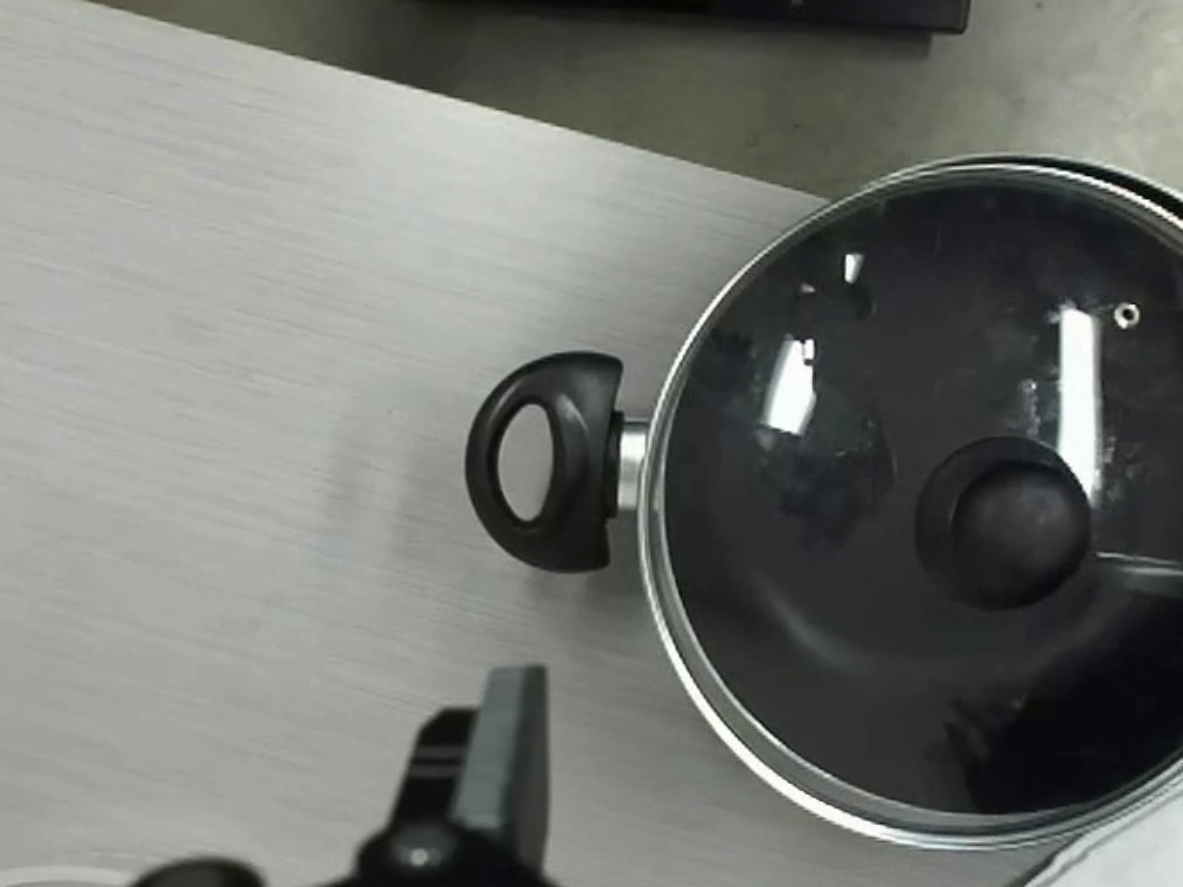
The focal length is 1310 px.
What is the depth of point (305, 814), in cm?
62.3
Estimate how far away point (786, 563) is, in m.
0.542
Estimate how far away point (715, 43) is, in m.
1.438
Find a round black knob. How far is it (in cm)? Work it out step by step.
Location: (1003, 524)
Edges: (932, 576), (1070, 472)
Span in pixels = √((1070 − 932)² + (576 − 472)²) = 173 px
Real span ≈ 5.6 cm
Distance = focal length × real span ÷ span in pixels = 1310 × 5.6 ÷ 173 = 42.4 cm
